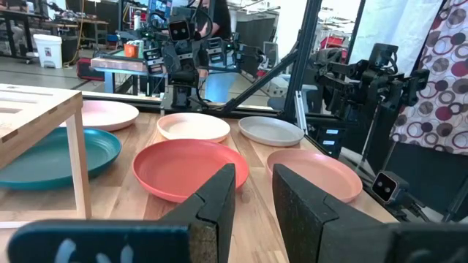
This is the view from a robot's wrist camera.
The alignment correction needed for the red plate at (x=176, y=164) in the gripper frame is 0.123 metres to the left and 0.152 metres down.
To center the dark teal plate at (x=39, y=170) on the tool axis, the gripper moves 0.329 metres to the left and 0.131 metres down.
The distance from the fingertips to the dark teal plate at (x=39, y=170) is 0.427 metres.
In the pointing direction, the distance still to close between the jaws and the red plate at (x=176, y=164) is 0.307 metres.
